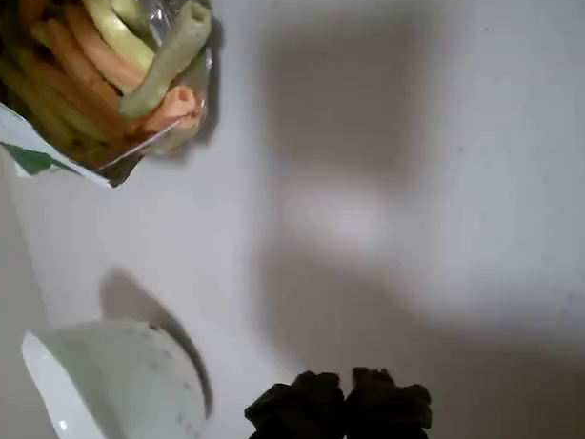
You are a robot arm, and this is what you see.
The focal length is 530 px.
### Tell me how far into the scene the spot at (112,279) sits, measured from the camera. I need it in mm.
298 millimetres

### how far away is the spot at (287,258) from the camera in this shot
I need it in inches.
7.0 inches

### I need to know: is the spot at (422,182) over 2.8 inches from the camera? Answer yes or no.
yes

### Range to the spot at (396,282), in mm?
149 millimetres

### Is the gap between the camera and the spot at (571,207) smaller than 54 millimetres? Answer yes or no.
no

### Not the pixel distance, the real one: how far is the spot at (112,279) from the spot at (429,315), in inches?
8.4 inches

